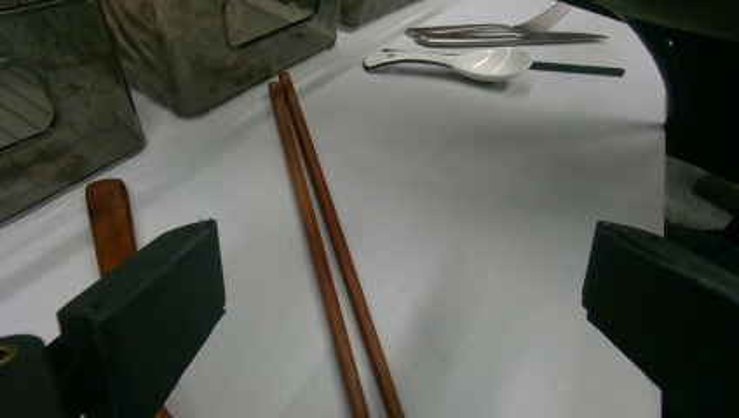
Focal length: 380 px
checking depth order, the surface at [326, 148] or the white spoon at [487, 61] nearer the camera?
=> surface at [326, 148]
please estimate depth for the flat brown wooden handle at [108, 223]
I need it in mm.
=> 159
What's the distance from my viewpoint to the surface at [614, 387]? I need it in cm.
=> 15.5
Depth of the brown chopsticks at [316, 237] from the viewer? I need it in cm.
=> 17.5
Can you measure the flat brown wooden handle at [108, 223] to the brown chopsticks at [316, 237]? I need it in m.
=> 0.088
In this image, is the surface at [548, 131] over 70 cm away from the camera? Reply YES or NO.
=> NO
